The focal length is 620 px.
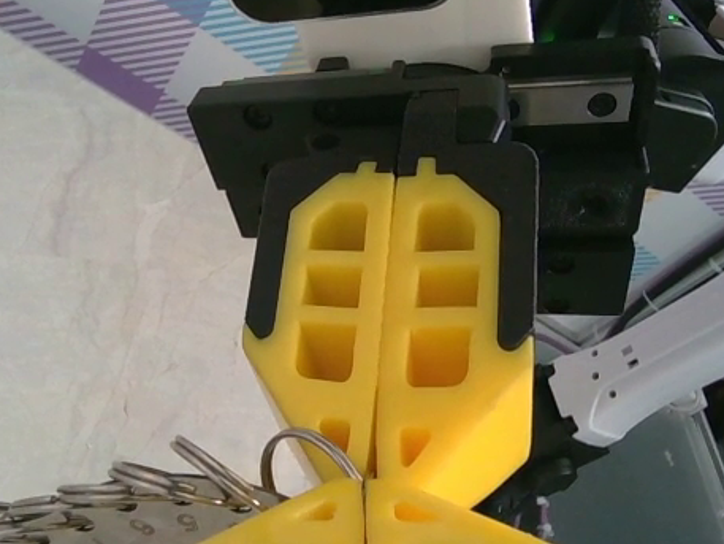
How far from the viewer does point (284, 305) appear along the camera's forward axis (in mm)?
111

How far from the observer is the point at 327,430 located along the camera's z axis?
0.101 meters

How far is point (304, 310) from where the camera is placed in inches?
4.30

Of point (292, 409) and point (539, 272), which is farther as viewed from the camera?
point (539, 272)

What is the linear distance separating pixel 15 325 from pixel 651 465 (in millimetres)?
753

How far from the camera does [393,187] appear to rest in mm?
118

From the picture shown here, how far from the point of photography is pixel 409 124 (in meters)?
0.123

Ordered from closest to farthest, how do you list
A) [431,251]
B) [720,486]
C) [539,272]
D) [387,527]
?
1. [387,527]
2. [431,251]
3. [539,272]
4. [720,486]

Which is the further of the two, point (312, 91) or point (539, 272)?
point (539, 272)

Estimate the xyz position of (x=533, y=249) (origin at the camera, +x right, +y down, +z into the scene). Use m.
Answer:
(0.029, -0.004, 0.105)

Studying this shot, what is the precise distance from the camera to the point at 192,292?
518mm

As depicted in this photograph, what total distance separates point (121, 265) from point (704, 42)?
1.379 feet

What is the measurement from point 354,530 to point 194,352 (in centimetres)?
42.9

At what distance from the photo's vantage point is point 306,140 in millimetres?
139

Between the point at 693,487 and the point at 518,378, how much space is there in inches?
35.10

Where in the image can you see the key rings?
[119,492]

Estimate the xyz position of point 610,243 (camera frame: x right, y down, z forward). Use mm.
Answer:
(60, -7, 151)

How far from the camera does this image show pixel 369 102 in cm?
13.1
